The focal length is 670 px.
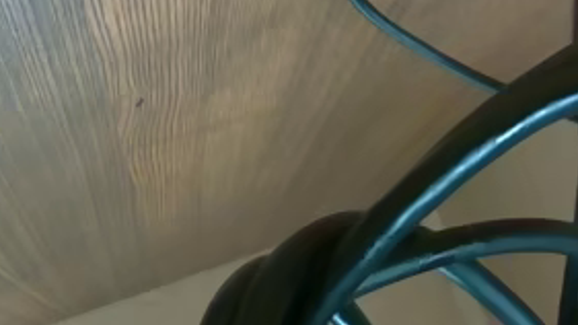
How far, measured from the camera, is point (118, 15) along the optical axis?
0.264 meters

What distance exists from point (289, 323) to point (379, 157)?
551 millimetres

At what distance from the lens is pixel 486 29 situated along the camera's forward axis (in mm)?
438

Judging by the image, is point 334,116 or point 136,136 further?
point 334,116

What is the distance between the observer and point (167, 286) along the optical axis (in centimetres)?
83.6

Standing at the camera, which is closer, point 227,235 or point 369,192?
point 227,235

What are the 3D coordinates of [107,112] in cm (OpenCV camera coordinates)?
(-9.3, -2.6, 33.5)

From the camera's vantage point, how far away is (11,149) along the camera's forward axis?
1.082ft

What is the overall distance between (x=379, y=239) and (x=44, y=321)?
754 millimetres

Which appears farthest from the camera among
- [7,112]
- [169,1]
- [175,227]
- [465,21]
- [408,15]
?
[175,227]

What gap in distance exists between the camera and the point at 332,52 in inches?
14.88

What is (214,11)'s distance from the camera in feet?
0.957

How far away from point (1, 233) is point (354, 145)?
0.949ft

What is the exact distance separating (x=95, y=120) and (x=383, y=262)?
26.7 cm

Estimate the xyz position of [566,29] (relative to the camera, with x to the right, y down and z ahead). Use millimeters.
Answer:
(194, -93, 499)

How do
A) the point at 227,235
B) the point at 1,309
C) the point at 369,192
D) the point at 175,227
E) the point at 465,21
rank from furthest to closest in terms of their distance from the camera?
the point at 369,192, the point at 227,235, the point at 1,309, the point at 175,227, the point at 465,21

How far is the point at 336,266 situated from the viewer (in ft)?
0.323

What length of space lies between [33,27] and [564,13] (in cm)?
35.5

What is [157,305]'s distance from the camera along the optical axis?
0.829 m

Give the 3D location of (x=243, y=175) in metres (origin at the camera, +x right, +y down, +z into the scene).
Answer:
(-0.037, 0.011, 0.527)

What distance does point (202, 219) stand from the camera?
599 millimetres

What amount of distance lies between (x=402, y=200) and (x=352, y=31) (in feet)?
0.900

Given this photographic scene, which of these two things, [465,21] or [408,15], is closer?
[408,15]
